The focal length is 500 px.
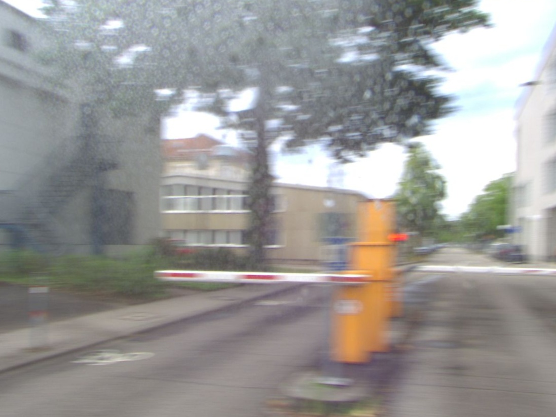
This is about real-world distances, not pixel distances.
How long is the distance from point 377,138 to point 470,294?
8.39m

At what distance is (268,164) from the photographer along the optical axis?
704 inches

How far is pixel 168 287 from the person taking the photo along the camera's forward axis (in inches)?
501

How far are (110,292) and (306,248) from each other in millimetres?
25120

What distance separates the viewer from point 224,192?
38685 millimetres

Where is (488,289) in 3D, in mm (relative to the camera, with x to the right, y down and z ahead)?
(7041, 2588, 16323)

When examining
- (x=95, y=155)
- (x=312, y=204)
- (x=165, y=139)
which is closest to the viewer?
(x=95, y=155)

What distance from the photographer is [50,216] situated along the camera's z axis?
629 inches

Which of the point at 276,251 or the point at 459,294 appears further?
the point at 276,251

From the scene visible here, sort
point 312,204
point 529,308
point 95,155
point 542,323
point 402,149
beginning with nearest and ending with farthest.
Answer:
point 542,323 < point 529,308 < point 95,155 < point 402,149 < point 312,204

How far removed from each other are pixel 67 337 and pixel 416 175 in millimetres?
42964

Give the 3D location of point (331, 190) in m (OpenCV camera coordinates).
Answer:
(3.77, -1.19, 35.28)

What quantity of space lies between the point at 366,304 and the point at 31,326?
18.8 feet

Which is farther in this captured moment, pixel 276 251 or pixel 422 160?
pixel 422 160

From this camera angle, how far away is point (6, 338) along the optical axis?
7.20 metres

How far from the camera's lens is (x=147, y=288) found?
11.7 metres

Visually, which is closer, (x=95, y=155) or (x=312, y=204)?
(x=95, y=155)

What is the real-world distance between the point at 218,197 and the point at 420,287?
23.9 meters

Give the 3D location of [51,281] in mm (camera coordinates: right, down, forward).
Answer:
(-5380, 1676, 11894)

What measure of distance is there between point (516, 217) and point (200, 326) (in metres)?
66.2

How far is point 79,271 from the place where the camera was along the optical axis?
11544 mm

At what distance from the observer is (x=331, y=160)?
23571 millimetres

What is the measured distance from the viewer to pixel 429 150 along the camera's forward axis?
48.5m
